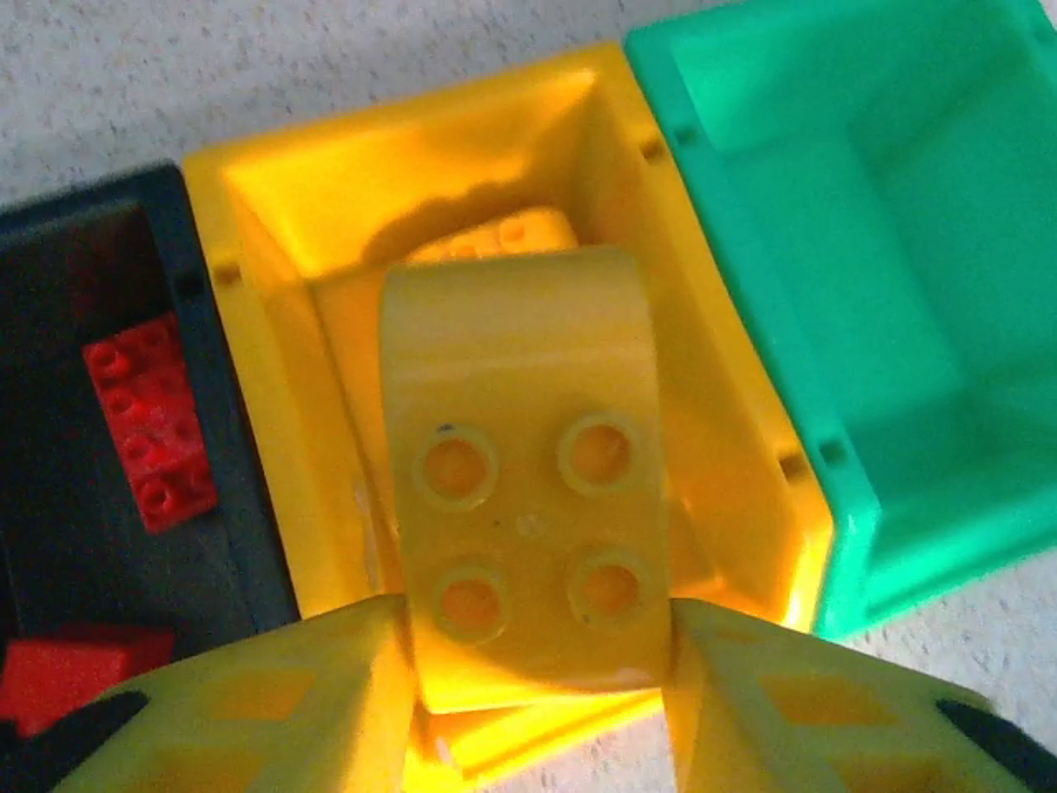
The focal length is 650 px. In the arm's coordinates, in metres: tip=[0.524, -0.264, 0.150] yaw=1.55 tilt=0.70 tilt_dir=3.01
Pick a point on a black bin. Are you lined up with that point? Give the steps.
Black bin: at (42, 314)
Where the gripper would land if lowered straight down: (537, 631)
Error right in the image ≈ -0.140 m
Error up in the image ≈ 0.077 m
Image right, in the arm's axes = (cos(yaw), sin(yaw)) = (cos(1.55), sin(1.55)) = (0.021, 1.000)
Image up, in the arm's axes = (-sin(yaw), cos(yaw)) = (-1.000, 0.021)
Move = error right * image right + error up * image up = -0.140 * (0.021, 1.000) + 0.077 * (-1.000, 0.021) = (-0.080, -0.138) m
Goal = tip + move = (0.524, -0.264) + (-0.080, -0.138) = (0.444, -0.402) m
Length of the move = sqrt((-0.080)^2 + (-0.138)^2) = 0.160 m
Lined up (within 0.02 m)? 0.160 >= 0.02, so no
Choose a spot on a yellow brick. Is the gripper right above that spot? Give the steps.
Yellow brick: at (529, 446)
Where the gripper would land if lowered straight down: (537, 631)
Error right in the image ≈ -0.002 m
Error up in the image ≈ 0.023 m
Image right, in the arm's axes = (cos(yaw), sin(yaw)) = (cos(1.55), sin(1.55)) = (0.021, 1.000)
Image up, in the arm's axes = (-sin(yaw), cos(yaw)) = (-1.000, 0.021)
Move = error right * image right + error up * image up = -0.002 * (0.021, 1.000) + 0.023 * (-1.000, 0.021) = (-0.023, -0.002) m
Goal = tip + move = (0.524, -0.264) + (-0.023, -0.002) = (0.501, -0.266) m
Length of the move = sqrt((-0.023)^2 + (-0.002)^2) = 0.023 m
Lined up (within 0.02 m)? 0.023 >= 0.02, so no
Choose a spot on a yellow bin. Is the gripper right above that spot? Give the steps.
Yellow bin: at (273, 182)
Where the gripper would land if lowered straight down: (537, 631)
Error right in the image ≈ -0.065 m
Error up in the image ≈ 0.105 m
Image right, in the arm's axes = (cos(yaw), sin(yaw)) = (cos(1.55), sin(1.55)) = (0.021, 1.000)
Image up, in the arm's axes = (-sin(yaw), cos(yaw)) = (-1.000, 0.021)
Move = error right * image right + error up * image up = -0.065 * (0.021, 1.000) + 0.105 * (-1.000, 0.021) = (-0.106, -0.063) m
Goal = tip + move = (0.524, -0.264) + (-0.106, -0.063) = (0.418, -0.327) m
Length of the move = sqrt((-0.106)^2 + (-0.063)^2) = 0.123 m
Lined up (within 0.02 m)? 0.123 >= 0.02, so no
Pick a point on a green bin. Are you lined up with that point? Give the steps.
Green bin: at (744, 99)
Where the gripper would land if lowered straight down: (537, 631)
Error right in the image ≈ 0.075 m
Error up in the image ≈ 0.155 m
Image right, in the arm's axes = (cos(yaw), sin(yaw)) = (cos(1.55), sin(1.55)) = (0.021, 1.000)
Image up, in the arm's axes = (-sin(yaw), cos(yaw)) = (-1.000, 0.021)
Move = error right * image right + error up * image up = 0.075 * (0.021, 1.000) + 0.155 * (-1.000, 0.021) = (-0.153, 0.078) m
Goal = tip + move = (0.524, -0.264) + (-0.153, 0.078) = (0.371, -0.186) m
Length of the move = sqrt((-0.153)^2 + 0.078^2) = 0.172 m
Lined up (within 0.02 m)? 0.172 >= 0.02, so no
